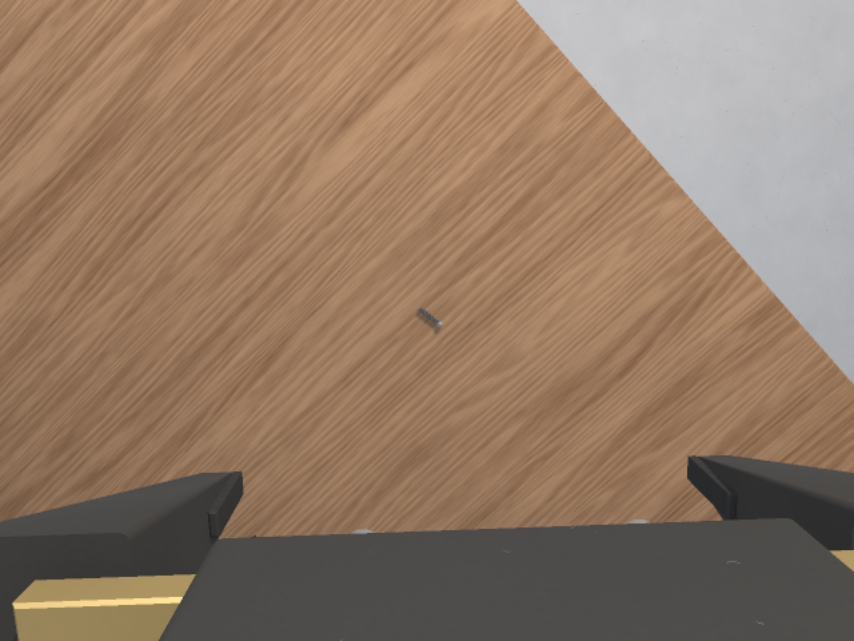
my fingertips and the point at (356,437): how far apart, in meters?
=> About 0.274m.
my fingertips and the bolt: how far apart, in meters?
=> About 0.252m.
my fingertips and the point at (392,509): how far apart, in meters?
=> About 0.290m.
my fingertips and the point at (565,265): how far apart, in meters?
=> About 0.266m.
